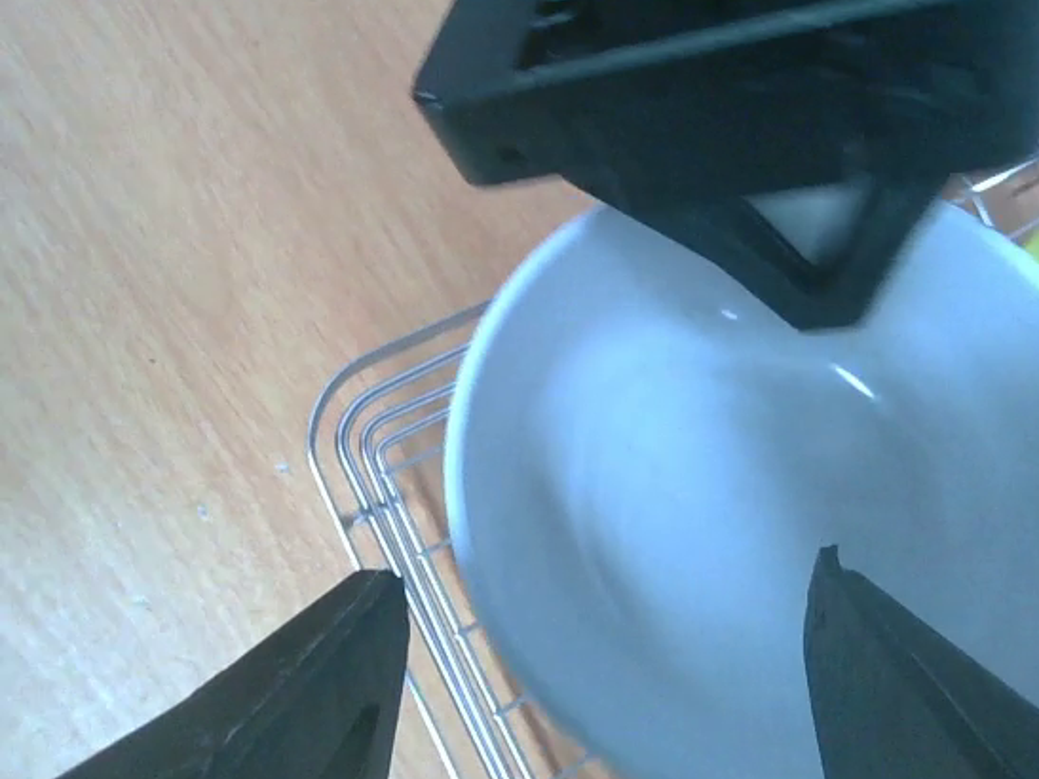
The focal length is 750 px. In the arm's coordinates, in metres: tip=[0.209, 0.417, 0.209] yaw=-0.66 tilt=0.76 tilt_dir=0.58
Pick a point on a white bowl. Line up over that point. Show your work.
White bowl: at (660, 451)
Spot straight below the gripper: (541, 593)
Error right in the picture ~ 0.030 m
Error up in the picture ~ 0.028 m
Picture right, in the arm's axes = (cos(yaw), sin(yaw)) = (cos(-0.66), sin(-0.66)) = (0.790, -0.613)
Picture up, in the arm's axes = (-sin(yaw), cos(yaw)) = (0.613, 0.790)
Move = error right * picture right + error up * picture up = 0.030 * (0.790, -0.613) + 0.028 * (0.613, 0.790) = (0.041, 0.004) m
Goal = tip + move = (0.209, 0.417) + (0.041, 0.004) = (0.250, 0.421) m
Length of the move = sqrt(0.041**2 + 0.004**2) = 0.041 m
Lined up before moving (within 0.02 m)? 0.041 >= 0.02, so no
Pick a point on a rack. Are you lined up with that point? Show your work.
Rack: at (382, 413)
Spot straight below the gripper: (541, 593)
Error right in the picture ~ -0.029 m
Error up in the picture ~ 0.057 m
Picture right, in the arm's axes = (cos(yaw), sin(yaw)) = (cos(-0.66), sin(-0.66)) = (0.790, -0.613)
Picture up, in the arm's axes = (-sin(yaw), cos(yaw)) = (0.613, 0.790)
Move = error right * picture right + error up * picture up = -0.029 * (0.790, -0.613) + 0.057 * (0.613, 0.790) = (0.012, 0.063) m
Goal = tip + move = (0.209, 0.417) + (0.012, 0.063) = (0.221, 0.480) m
Length of the move = sqrt(0.012**2 + 0.063**2) = 0.064 m
Lined up (within 0.02 m)? 0.064 >= 0.02, so no
